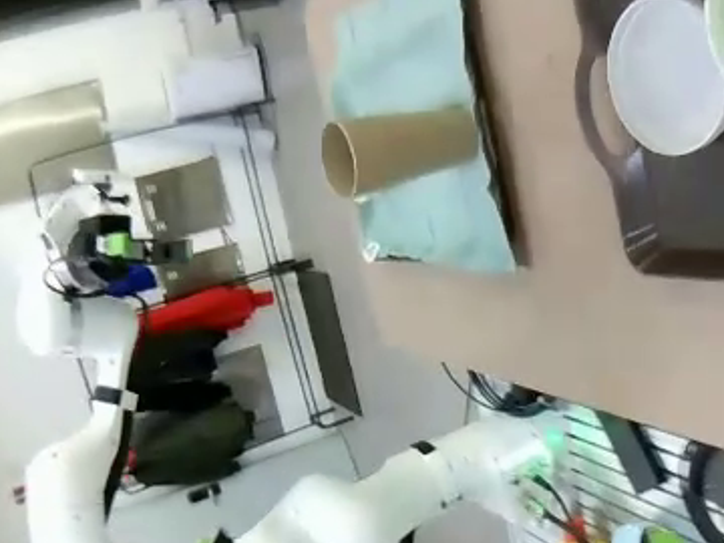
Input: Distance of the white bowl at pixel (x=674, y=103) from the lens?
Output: 487 millimeters.
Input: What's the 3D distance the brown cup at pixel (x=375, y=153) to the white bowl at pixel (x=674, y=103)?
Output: 320 millimeters.
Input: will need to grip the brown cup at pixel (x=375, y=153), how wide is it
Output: 70 millimeters.
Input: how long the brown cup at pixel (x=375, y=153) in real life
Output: 169 millimeters.
